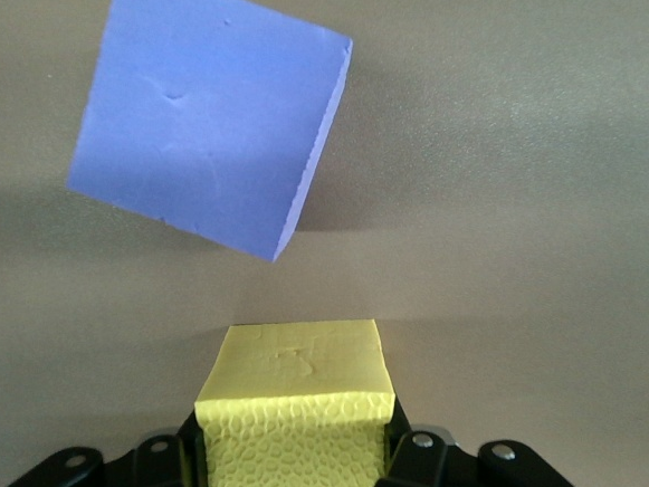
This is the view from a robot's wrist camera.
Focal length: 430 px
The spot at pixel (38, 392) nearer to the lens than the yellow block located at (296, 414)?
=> no
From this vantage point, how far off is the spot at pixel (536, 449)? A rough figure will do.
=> I'd estimate 0.19 metres.
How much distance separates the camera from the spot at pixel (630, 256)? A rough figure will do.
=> 0.18 metres, roughly.
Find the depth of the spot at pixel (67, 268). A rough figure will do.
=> The depth is 0.18 metres.
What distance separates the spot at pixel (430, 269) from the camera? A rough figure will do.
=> I'd estimate 0.18 metres.
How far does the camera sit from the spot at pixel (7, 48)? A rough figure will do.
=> I'd estimate 0.16 metres.
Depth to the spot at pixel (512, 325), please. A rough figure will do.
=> It's 0.18 metres away.
